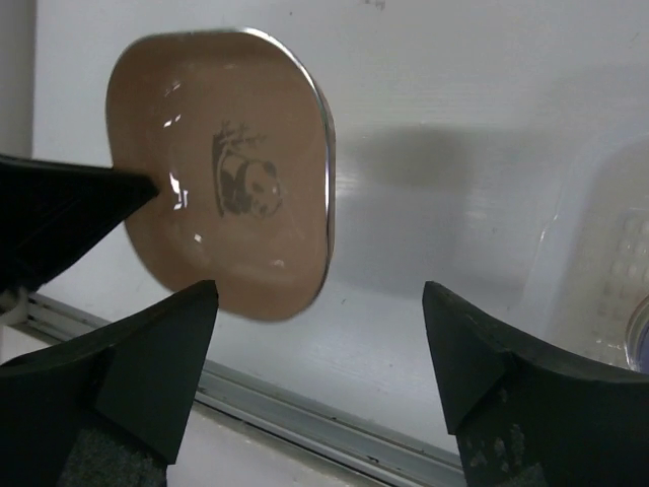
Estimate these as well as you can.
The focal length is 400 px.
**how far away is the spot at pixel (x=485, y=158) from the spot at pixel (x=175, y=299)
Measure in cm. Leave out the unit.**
27.6

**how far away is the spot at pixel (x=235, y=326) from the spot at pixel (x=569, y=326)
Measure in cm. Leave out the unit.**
32.5

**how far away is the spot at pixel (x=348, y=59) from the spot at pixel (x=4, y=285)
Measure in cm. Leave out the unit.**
31.5

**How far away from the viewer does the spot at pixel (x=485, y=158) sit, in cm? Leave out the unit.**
32.1

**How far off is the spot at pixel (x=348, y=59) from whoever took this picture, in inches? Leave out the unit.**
14.6

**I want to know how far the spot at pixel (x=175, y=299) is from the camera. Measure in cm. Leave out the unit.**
12.0

